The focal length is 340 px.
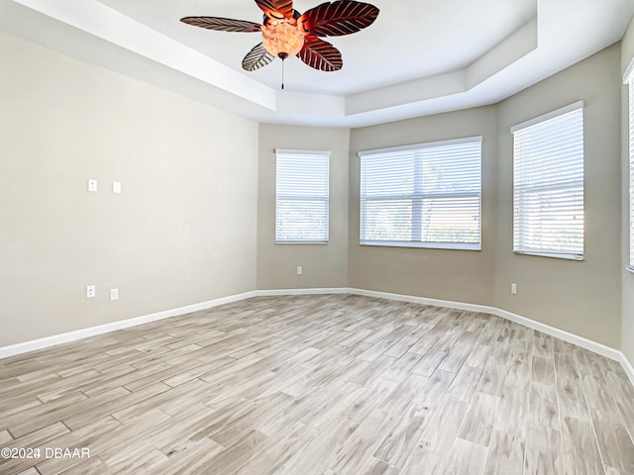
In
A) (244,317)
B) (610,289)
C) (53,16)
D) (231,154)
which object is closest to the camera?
(53,16)

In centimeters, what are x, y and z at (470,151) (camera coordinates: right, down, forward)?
(204, -114, 454)

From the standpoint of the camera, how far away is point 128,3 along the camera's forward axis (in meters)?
2.79

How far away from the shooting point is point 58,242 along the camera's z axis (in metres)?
3.08

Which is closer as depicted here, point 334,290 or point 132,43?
point 132,43

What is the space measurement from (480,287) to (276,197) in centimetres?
318

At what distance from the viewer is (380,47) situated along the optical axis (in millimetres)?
3516

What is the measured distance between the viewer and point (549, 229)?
3592 mm

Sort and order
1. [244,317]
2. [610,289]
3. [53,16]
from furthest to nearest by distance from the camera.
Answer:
[244,317] → [610,289] → [53,16]

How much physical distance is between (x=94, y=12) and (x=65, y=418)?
2979 millimetres

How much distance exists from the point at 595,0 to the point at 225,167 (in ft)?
13.4

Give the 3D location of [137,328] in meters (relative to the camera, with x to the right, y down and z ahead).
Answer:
(-1.91, 0.96, 3.63)

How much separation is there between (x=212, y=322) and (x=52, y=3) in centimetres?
312

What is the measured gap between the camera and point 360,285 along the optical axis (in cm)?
549

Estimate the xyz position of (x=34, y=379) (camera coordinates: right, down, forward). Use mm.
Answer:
(-1981, 996, 2393)

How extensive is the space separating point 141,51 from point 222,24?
129cm

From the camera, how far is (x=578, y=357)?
2936 millimetres

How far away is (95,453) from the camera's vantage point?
5.30 ft

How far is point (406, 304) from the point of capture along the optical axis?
4863 mm

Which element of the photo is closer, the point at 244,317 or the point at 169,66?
the point at 169,66

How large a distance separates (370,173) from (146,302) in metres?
3.60

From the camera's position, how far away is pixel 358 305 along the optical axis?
4.78 metres

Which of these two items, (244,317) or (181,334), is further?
(244,317)
